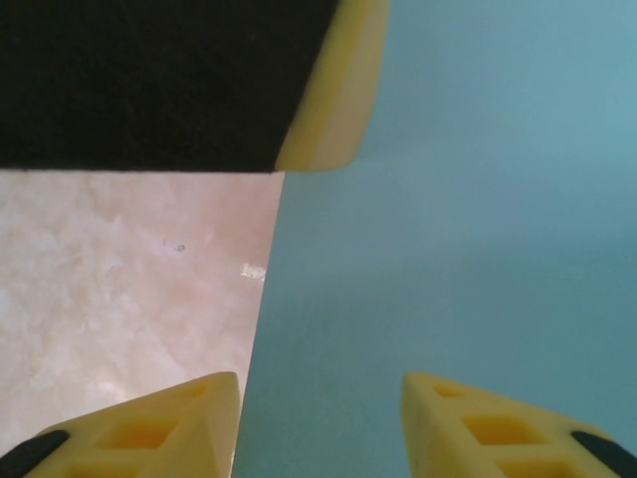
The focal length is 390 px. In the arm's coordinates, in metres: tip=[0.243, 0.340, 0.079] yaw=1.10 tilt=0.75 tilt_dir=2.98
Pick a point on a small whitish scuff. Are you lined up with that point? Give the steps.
Small whitish scuff: pixel (251, 271)
Where the gripper would land if lowered straight down: (366, 371)
Error right in the image ≈ -0.053 m
Error up in the image ≈ 0.044 m
Image right, in the arm's axes = (cos(yaw), sin(yaw)) = (cos(1.10), sin(1.10)) = (0.454, 0.891)
Image up, in the arm's axes = (-sin(yaw), cos(yaw)) = (-0.891, 0.454)
Move = error right × image right + error up × image up = -0.053 × (0.454, 0.891) + 0.044 × (-0.891, 0.454) = (-0.063, -0.027) m
Goal = tip + move = (0.243, 0.340) + (-0.063, -0.027) = (0.180, 0.313) m
Length of the move = √((-0.063)² + (-0.027)²) = 0.069 m
Lined up (within 0.02 m)? 0.069 ≥ 0.02, so no
